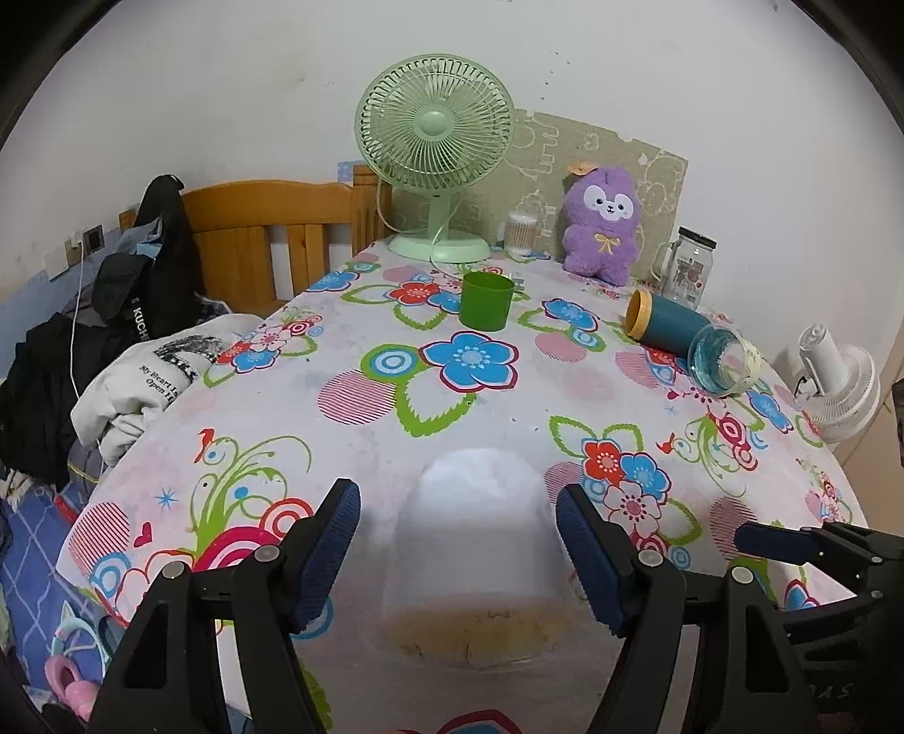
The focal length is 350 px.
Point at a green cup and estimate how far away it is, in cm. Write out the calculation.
Pixel: (486, 301)
Edges: (460, 298), (510, 305)
Size in the image = √((510 − 460)² + (305 − 298)²) = 50 px
Real size ≈ 4.9 cm
Depth = focal length × real size / size in the image = 350 × 4.9 / 50 = 34.3 cm
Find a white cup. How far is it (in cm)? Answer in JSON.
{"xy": [472, 542], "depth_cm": 10.0}
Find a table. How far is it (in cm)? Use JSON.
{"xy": [395, 446], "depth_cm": 21.0}
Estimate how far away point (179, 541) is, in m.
0.131
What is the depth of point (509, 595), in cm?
8.6
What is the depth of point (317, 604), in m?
0.071
